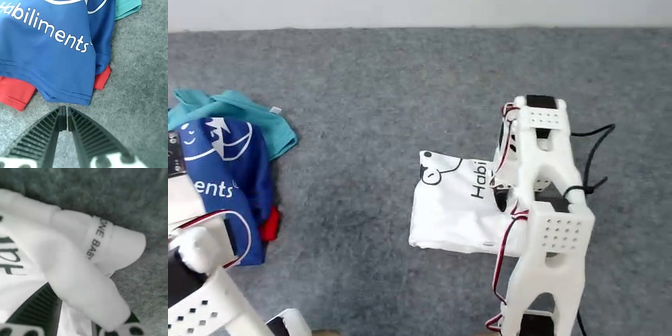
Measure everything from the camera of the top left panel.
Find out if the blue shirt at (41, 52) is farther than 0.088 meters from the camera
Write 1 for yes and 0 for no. 1
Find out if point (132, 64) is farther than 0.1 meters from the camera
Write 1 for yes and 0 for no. 1
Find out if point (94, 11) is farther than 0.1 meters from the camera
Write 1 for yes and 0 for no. 1
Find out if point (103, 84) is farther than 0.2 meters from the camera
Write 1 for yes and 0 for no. 1
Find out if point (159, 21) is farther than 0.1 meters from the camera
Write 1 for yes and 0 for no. 1
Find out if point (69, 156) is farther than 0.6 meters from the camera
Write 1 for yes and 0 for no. 0
